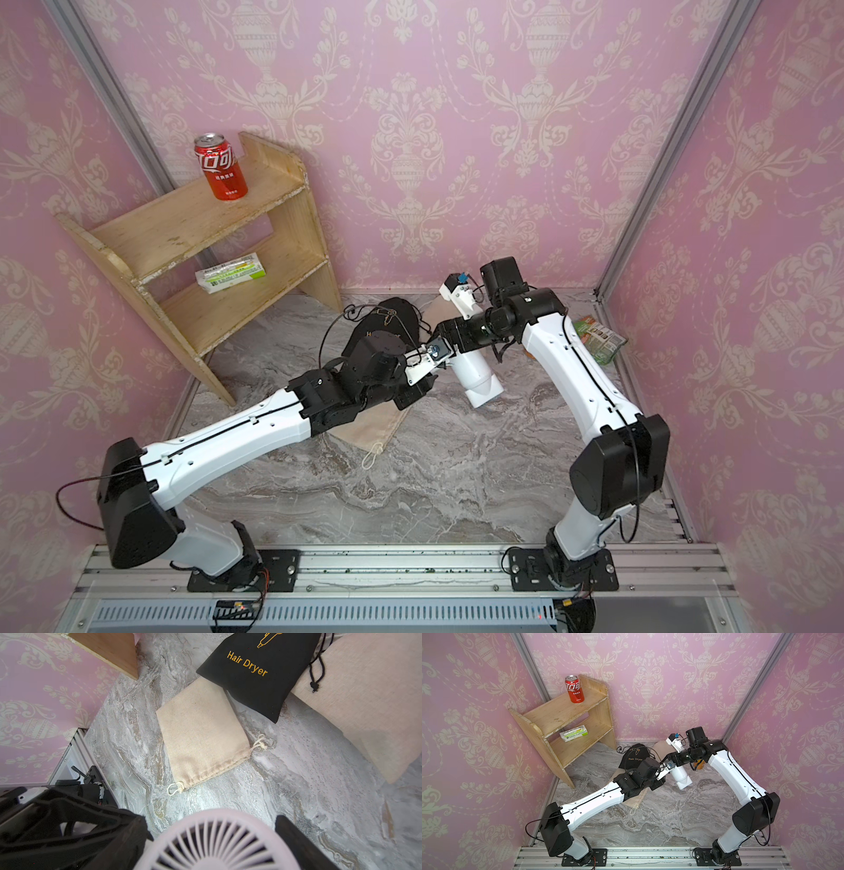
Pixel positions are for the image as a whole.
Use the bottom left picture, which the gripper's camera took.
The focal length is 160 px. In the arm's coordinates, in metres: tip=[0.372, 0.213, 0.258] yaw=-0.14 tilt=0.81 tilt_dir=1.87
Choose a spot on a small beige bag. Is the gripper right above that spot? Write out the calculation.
Small beige bag: pixel (202, 736)
Going straight down, the gripper lands at: (259, 793)
Offset right in the picture: about -0.129 m
Offset up in the picture: about 0.121 m
Picture right, in the arm's axes = (cos(yaw), sin(yaw)) = (cos(-0.14), sin(-0.14)) = (0.990, -0.140)
Picture up, in the arm's axes = (-sin(yaw), cos(yaw)) = (0.140, 0.990)
Move = offset right * picture right + offset up * picture up = -0.129 * (0.990, -0.140) + 0.121 * (0.140, 0.990) = (-0.111, 0.138) m
New position = tip + move = (0.372, 0.213) + (-0.111, 0.138) = (0.261, 0.351) m
Length of the move = sqrt((-0.111)^2 + 0.138^2) = 0.177 m
Lined up (within 0.02 m)? 0.177 >= 0.02, so no
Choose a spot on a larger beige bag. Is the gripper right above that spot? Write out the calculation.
Larger beige bag: pixel (372, 695)
Going straight down, the gripper lands at: (259, 793)
Offset right in the picture: about 0.166 m
Offset up in the picture: about 0.129 m
Picture right, in the arm's axes = (cos(yaw), sin(yaw)) = (cos(-0.14), sin(-0.14)) = (0.990, -0.140)
Picture up, in the arm's axes = (-sin(yaw), cos(yaw)) = (0.140, 0.990)
Move = offset right * picture right + offset up * picture up = 0.166 * (0.990, -0.140) + 0.129 * (0.140, 0.990) = (0.182, 0.104) m
New position = tip + move = (0.372, 0.213) + (0.182, 0.104) = (0.554, 0.317) m
Length of the move = sqrt(0.182^2 + 0.104^2) = 0.210 m
Lined up (within 0.02 m)? 0.210 >= 0.02, so no
